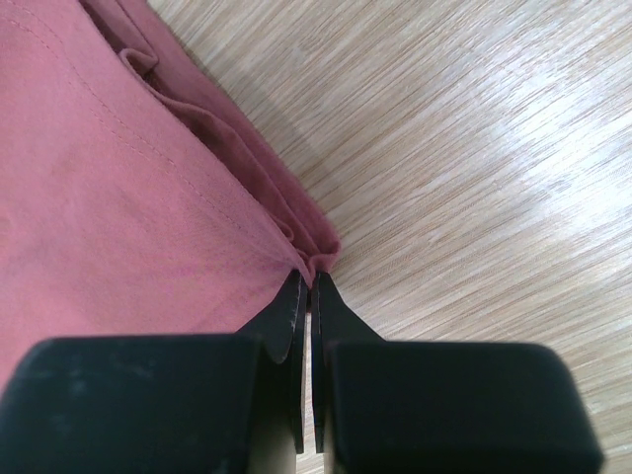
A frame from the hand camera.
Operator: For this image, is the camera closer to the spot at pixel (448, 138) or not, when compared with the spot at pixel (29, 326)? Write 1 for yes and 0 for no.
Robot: 1
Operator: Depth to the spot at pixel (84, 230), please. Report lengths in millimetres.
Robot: 167
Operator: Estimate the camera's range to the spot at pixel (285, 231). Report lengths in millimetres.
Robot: 143
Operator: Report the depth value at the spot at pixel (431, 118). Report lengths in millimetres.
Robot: 124
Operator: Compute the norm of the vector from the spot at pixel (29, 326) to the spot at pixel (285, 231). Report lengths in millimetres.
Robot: 159
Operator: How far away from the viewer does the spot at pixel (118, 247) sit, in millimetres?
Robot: 165
